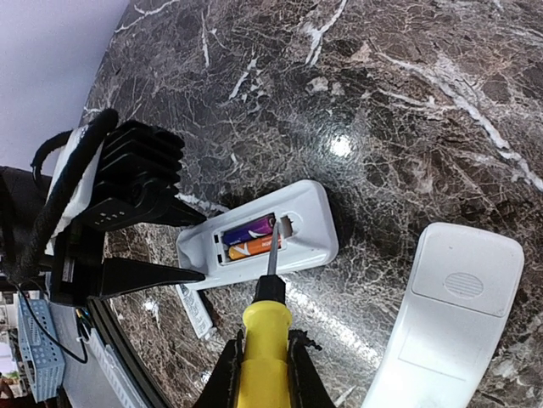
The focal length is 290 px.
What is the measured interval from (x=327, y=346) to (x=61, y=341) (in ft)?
2.19

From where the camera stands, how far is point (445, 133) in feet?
0.42

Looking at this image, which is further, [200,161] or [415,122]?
[200,161]

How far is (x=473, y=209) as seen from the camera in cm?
11.9

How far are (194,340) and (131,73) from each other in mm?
350

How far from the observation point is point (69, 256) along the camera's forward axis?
13.1 cm

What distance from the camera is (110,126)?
0.280 feet

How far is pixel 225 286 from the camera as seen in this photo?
213 mm

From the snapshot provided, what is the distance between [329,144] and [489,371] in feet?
0.53

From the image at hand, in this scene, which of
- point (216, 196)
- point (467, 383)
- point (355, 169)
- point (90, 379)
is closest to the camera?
point (467, 383)

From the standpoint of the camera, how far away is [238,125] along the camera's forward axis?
0.713 feet

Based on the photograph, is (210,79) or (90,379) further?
(90,379)

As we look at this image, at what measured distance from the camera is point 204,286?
0.21 metres

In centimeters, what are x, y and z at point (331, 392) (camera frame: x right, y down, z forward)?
(4.3, 11.8, 15.4)

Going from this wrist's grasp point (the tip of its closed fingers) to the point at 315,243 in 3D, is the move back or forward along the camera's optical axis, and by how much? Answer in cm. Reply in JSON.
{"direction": "forward", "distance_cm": 6.0}

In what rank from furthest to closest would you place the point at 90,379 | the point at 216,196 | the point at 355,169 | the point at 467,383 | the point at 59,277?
1. the point at 90,379
2. the point at 216,196
3. the point at 355,169
4. the point at 59,277
5. the point at 467,383

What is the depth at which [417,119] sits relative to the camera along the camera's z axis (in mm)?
139

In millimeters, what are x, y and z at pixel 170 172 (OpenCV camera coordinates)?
(-33, -11, 98)

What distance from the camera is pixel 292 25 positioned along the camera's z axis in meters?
0.19

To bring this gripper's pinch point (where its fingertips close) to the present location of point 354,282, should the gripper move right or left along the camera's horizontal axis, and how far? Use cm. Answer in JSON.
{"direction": "right", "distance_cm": 5.1}

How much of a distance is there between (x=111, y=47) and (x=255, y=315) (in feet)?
1.80

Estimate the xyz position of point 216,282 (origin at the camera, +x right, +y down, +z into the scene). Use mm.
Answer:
(-32, 54, 196)

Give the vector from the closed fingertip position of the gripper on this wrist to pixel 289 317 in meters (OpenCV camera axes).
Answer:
(0.010, -0.009, 0.011)

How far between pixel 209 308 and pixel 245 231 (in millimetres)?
86

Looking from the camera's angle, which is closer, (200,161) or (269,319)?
(269,319)

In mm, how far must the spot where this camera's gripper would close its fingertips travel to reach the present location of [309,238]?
75
